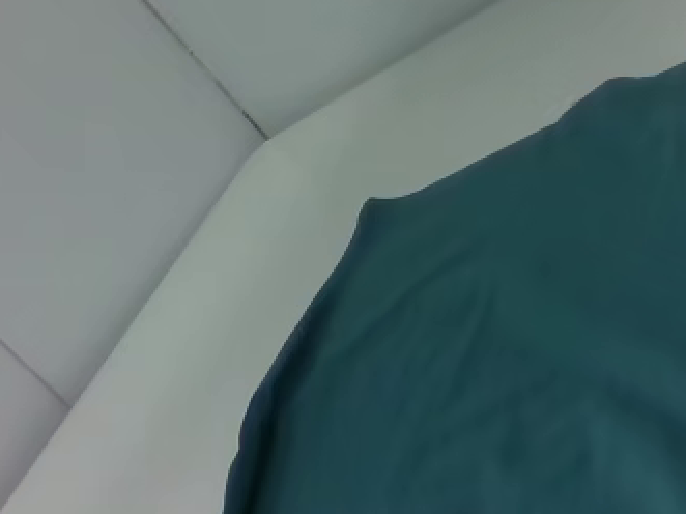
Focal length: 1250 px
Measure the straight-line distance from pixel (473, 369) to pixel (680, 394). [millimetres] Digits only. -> 150
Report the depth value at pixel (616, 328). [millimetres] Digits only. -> 566
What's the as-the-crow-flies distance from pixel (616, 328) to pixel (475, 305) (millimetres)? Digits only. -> 127
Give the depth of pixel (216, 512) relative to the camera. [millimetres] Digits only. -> 726
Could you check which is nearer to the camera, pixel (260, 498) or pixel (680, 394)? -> pixel (680, 394)
